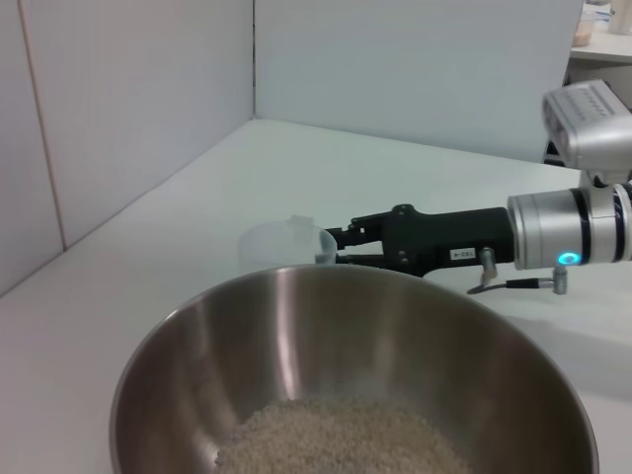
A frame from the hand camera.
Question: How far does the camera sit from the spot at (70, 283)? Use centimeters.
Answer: Looking through the camera, the spot at (70, 283) is about 50 cm away.

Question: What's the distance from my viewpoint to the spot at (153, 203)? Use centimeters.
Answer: The spot at (153, 203) is at a depth of 62 cm.

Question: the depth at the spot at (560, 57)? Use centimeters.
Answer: The spot at (560, 57) is at a depth of 69 cm.

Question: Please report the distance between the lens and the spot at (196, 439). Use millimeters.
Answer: Seen from the camera, the spot at (196, 439) lies at a depth of 339 mm.

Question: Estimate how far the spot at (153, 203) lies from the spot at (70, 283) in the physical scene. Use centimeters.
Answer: Going straight from the spot at (70, 283) to the spot at (153, 203) covers 15 cm.

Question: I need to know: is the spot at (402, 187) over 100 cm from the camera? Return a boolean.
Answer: false

